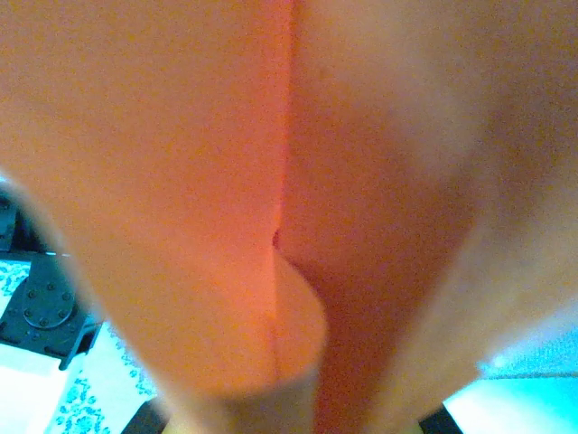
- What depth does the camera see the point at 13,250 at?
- Approx. 29.1 cm
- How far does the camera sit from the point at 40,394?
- Approx. 27.2 cm
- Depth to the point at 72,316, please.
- Approx. 28.2 cm
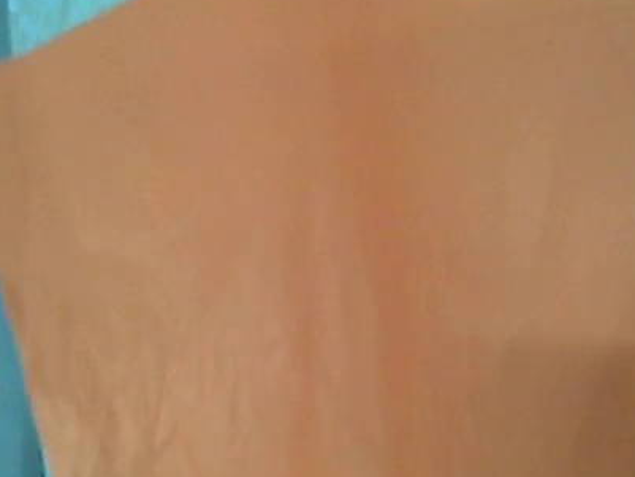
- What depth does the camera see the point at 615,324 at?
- Approx. 16.8 cm
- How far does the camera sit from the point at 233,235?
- Approx. 27.0 cm
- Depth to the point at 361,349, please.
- Approx. 22.5 cm
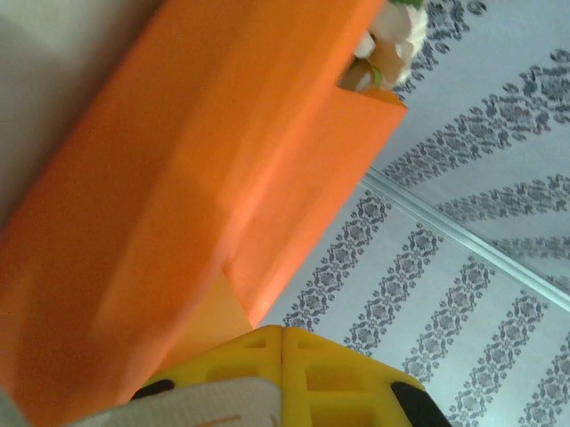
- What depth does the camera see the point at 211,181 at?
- Approx. 7.8 cm
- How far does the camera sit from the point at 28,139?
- Approx. 8.3 cm
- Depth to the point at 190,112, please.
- Approx. 7.5 cm
